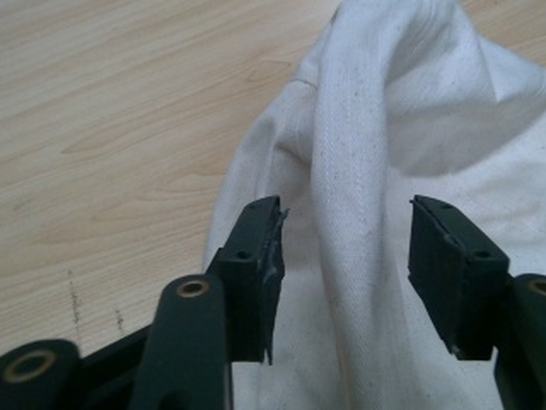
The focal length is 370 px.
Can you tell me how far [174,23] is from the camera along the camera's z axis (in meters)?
0.286

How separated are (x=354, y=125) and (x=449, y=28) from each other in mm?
73

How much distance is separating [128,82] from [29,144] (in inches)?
2.91

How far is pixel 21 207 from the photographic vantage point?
0.235 metres

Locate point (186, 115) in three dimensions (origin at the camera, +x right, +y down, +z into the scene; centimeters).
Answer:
(-5.5, -5.8, 24.6)

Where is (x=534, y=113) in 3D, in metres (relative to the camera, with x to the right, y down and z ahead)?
(0.139, -0.049, 0.183)

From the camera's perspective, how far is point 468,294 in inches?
2.76

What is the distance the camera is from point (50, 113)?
0.264m

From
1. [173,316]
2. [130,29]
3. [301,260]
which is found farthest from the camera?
[130,29]

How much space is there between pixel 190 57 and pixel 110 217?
0.126m

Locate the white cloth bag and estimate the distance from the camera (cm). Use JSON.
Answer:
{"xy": [425, 171], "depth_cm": 18.4}

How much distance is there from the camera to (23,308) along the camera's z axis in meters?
0.207

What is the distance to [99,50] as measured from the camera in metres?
0.284

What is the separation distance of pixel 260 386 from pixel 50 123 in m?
0.221

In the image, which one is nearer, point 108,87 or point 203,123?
point 203,123

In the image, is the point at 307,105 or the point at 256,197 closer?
the point at 307,105

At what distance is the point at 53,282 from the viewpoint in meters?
0.211

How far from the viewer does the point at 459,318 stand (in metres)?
0.072
